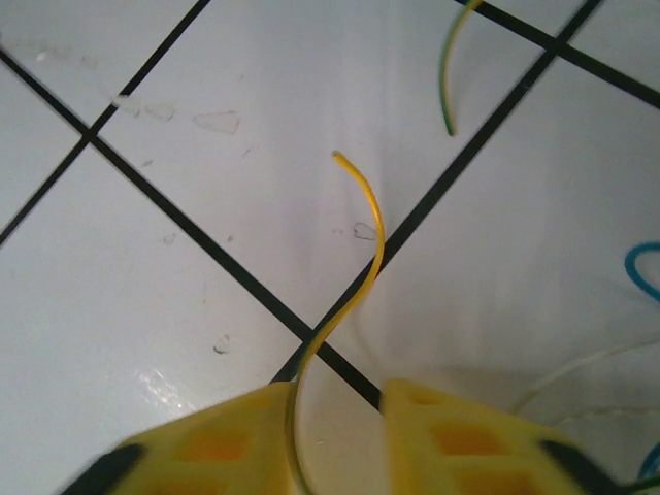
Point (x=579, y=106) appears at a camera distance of 4.0 inches.
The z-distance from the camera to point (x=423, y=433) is 2.6 inches.
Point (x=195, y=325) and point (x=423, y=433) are 2.8 inches apart.
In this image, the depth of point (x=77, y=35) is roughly 5.6 inches.
